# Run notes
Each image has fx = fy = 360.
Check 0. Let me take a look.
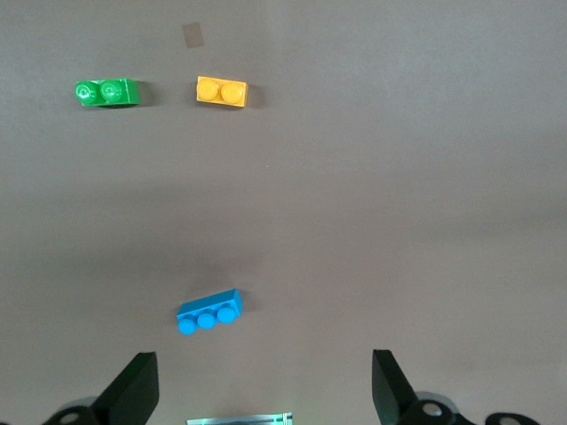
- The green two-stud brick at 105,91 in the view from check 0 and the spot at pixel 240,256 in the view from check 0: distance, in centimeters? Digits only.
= 29.5
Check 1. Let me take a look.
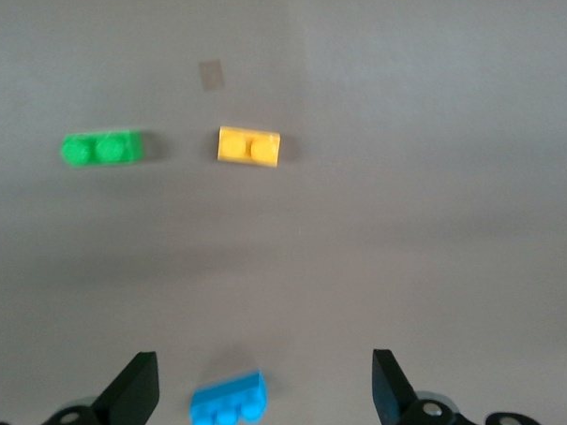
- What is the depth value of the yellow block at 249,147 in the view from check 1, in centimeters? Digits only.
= 38.3
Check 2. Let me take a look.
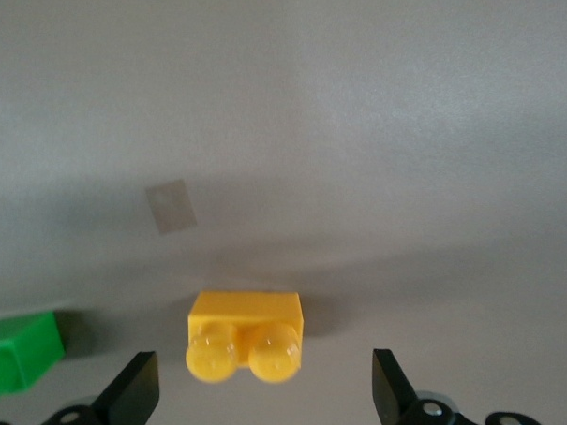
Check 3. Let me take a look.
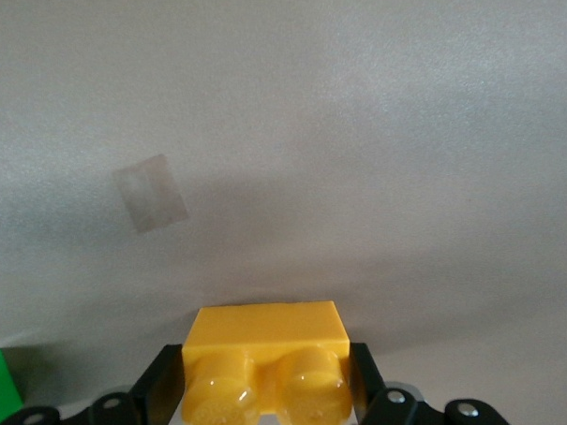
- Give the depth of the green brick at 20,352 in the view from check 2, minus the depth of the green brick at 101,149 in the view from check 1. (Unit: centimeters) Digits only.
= -15.8
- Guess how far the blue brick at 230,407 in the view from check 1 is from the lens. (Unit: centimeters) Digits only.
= 44.6
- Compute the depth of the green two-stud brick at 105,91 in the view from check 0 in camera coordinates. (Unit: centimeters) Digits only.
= 46.0
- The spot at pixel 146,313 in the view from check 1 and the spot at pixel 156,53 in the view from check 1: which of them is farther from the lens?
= spot at pixel 146,313 in the view from check 1
